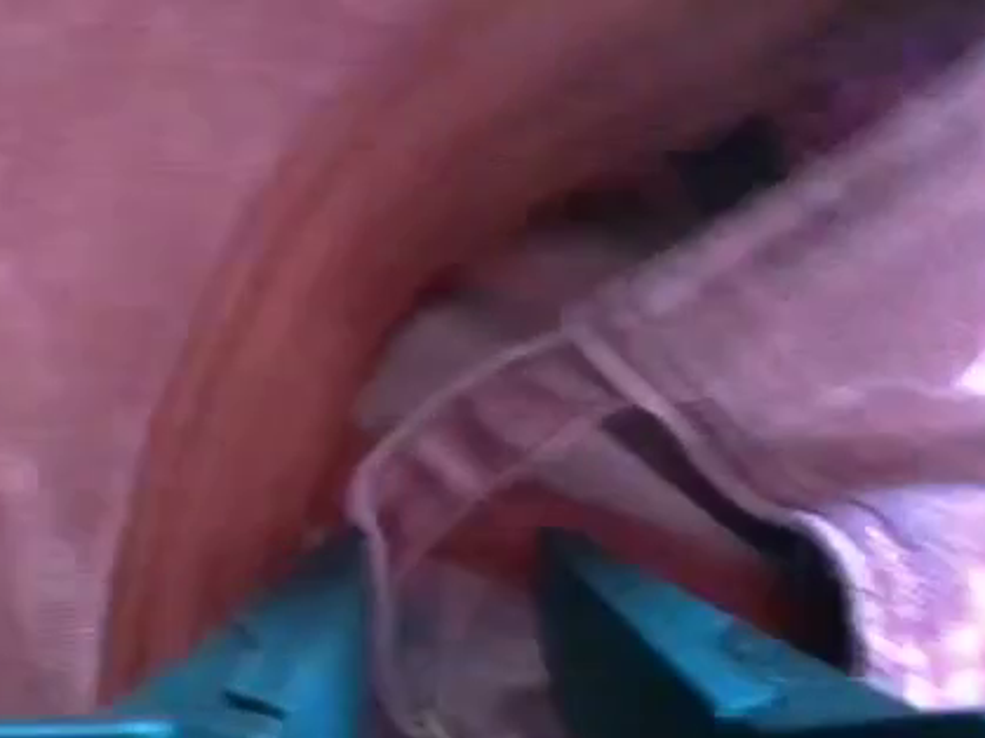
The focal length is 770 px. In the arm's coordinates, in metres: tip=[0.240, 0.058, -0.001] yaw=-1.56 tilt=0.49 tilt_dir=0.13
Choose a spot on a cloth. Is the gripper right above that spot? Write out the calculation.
Cloth: pixel (438, 471)
Where the gripper would land: (464, 554)
Offset right in the image ≈ -0.004 m
Offset up in the image ≈ 0.011 m
Image right, in the arm's axes = (cos(yaw), sin(yaw)) = (cos(-1.56), sin(-1.56)) = (0.011, -1.000)
Image up, in the arm's axes = (-sin(yaw), cos(yaw)) = (1.000, 0.011)
Move = offset right × image right + offset up × image up = -0.004 × (0.011, -1.000) + 0.011 × (1.000, 0.011) = (0.011, 0.004) m
Goal = tip + move = (0.240, 0.058) + (0.011, 0.004) = (0.251, 0.062) m
Length of the move = √(0.011² + 0.004²) = 0.012 m
Lined up (within 0.02 m)? 0.012 < 0.02, so yes
